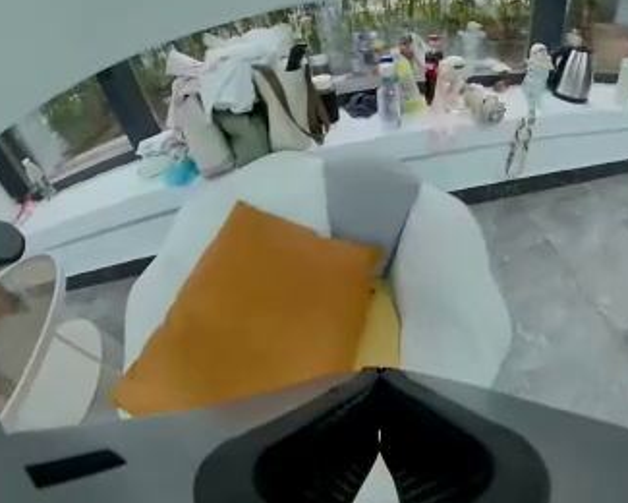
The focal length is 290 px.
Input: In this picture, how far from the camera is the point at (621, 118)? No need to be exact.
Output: Around 71 cm
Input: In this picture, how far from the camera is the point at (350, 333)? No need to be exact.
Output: Around 58 cm
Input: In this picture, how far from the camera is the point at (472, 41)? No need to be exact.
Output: Around 94 cm
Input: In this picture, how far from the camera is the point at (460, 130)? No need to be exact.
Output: Around 81 cm
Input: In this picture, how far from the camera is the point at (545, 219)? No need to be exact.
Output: Around 91 cm
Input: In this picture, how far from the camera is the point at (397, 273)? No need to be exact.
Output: Around 66 cm
